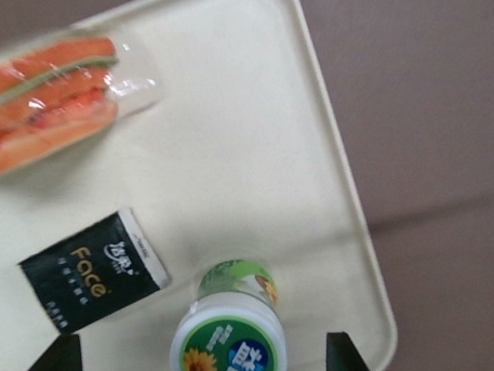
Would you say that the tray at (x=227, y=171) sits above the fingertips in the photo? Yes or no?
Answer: Yes.
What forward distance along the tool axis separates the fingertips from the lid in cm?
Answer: Approximately 2.9 cm.
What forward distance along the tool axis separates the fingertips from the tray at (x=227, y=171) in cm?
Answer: Approximately 11.7 cm.
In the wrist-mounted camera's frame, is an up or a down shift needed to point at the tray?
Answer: Up.
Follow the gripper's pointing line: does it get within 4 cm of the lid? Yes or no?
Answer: Yes.
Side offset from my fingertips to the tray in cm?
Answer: Right by 0.5 cm.
